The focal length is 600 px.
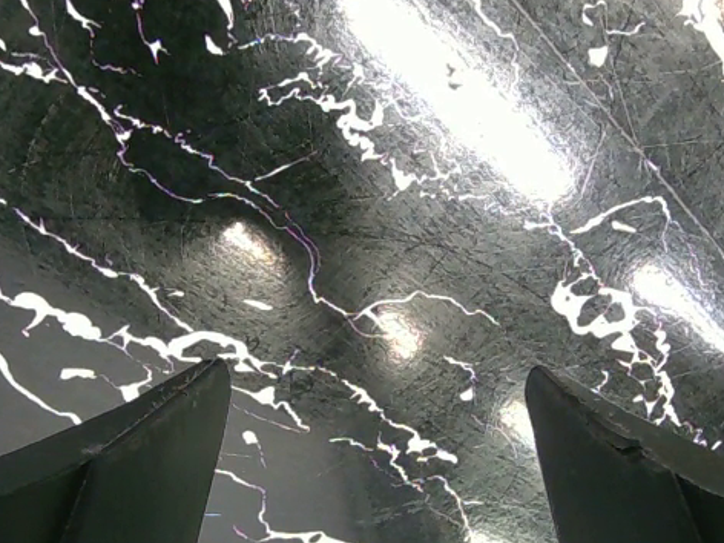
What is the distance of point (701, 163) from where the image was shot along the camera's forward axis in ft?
0.72

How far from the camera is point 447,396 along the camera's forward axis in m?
0.25

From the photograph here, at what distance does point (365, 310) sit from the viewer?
224 mm

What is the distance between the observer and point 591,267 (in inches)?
9.12

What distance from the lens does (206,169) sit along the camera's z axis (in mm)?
194

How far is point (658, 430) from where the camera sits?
9.9 cm

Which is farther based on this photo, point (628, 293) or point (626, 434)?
point (628, 293)

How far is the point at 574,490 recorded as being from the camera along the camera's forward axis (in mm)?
112

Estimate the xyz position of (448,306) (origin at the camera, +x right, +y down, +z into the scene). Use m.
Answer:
(0.033, 0.013, 0.229)

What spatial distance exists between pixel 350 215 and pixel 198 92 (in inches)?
2.42

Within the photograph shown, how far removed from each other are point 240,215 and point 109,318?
0.193 ft

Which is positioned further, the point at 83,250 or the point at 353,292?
the point at 353,292

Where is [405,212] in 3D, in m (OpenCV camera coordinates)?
(0.015, -0.021, 0.210)

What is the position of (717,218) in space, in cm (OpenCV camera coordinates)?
(14.1, -2.1, 23.2)

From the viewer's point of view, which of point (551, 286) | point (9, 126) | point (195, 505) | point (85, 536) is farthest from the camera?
point (551, 286)

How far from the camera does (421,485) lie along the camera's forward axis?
0.26 m

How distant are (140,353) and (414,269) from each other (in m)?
0.10

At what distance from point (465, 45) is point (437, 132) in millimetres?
28

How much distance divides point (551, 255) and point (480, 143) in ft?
0.18

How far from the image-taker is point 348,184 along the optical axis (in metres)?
0.20

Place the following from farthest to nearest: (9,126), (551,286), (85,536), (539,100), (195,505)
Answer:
1. (551,286)
2. (539,100)
3. (9,126)
4. (195,505)
5. (85,536)

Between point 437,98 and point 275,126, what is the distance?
2.09 inches
